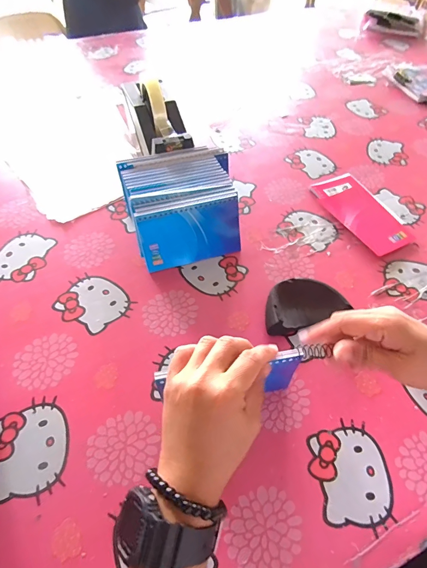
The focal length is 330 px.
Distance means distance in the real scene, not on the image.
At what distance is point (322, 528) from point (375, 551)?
44 mm

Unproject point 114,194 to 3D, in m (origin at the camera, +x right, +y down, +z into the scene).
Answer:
(-0.156, -0.142, 0.514)

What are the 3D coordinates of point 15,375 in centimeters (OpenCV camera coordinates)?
(-21.2, 9.8, 34.9)

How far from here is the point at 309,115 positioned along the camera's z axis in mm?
675

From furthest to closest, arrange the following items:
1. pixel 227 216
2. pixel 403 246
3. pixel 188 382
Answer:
pixel 403 246, pixel 227 216, pixel 188 382

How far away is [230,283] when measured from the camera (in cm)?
42.8

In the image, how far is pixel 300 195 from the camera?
53.1cm

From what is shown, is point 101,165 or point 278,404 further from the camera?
point 101,165

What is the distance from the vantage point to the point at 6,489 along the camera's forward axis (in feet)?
0.965

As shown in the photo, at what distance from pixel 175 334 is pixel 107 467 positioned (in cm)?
14.8

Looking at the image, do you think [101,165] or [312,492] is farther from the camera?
[101,165]

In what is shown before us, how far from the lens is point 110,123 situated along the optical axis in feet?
2.074

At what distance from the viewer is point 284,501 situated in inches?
11.63

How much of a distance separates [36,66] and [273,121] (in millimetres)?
625

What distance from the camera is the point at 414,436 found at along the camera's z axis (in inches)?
12.96

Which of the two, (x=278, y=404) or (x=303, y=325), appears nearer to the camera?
(x=278, y=404)

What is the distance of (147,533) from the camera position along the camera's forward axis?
204mm

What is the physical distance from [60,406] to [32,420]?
28 millimetres

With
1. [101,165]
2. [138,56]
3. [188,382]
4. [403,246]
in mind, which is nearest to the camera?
[188,382]

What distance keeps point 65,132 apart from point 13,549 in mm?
624

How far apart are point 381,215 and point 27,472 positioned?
0.551 meters

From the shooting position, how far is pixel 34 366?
1.170 feet

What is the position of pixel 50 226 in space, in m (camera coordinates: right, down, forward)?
(-0.238, -0.084, 0.476)
